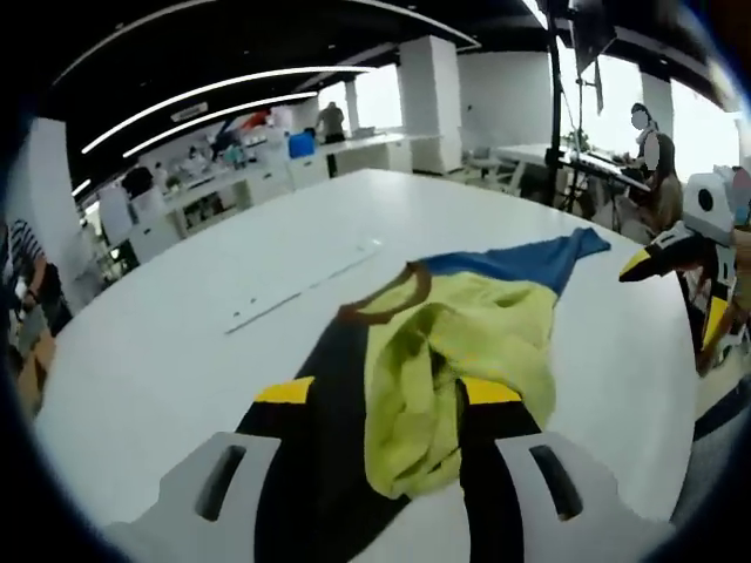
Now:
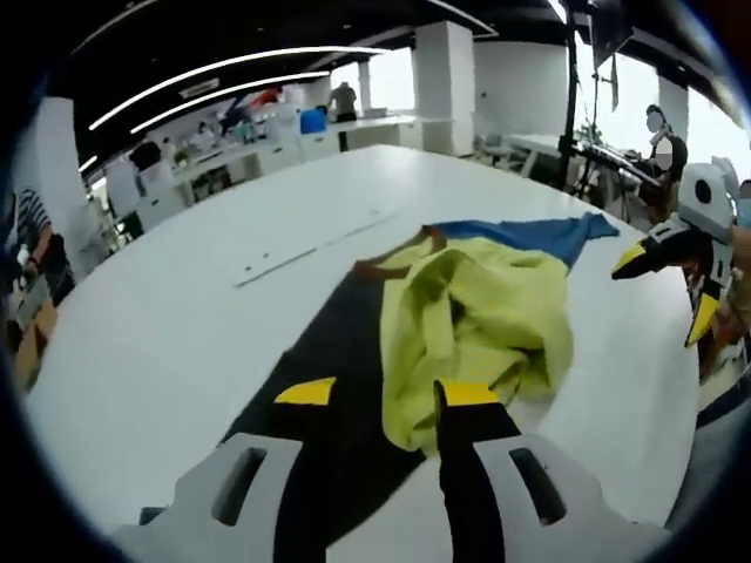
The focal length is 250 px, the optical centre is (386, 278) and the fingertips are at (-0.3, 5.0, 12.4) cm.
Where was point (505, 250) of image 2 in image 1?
[490, 284]
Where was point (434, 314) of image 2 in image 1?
[414, 369]
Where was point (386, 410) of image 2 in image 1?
[369, 459]
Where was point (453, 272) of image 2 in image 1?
[432, 326]
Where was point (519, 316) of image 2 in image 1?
[499, 366]
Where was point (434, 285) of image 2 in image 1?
[414, 339]
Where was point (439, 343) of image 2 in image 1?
[418, 397]
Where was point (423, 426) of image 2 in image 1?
[406, 474]
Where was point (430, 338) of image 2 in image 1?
[409, 393]
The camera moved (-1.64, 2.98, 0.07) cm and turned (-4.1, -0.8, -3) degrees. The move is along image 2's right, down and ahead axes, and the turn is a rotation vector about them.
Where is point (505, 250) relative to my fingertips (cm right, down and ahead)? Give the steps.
Match in image 1: (490, 284)
Lens distortion: too large to triangulate
Estimated depth ≈ 30.7 cm
Right of the camera ≈ 15.9 cm
Down from the camera ≈ -3.7 cm
From the fingertips = (right, down, depth) − fingertips = (15.9, -3.7, 30.7) − (-0.3, 5.0, 12.4) = (16.2, -8.7, 18.3) cm
Would the fingertips close on that exact spot? no
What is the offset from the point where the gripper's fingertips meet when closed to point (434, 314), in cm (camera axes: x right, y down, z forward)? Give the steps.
Match in image 1: (414, 369)
Lens distortion: too large to triangulate
Estimated depth ≈ 18.3 cm
Right of the camera ≈ 3.6 cm
Down from the camera ≈ 2.8 cm
From the fingertips = (right, down, depth) − fingertips = (3.6, 2.8, 18.3) − (-0.3, 5.0, 12.4) = (3.9, -2.2, 5.9) cm
Would the fingertips close on that exact spot? no
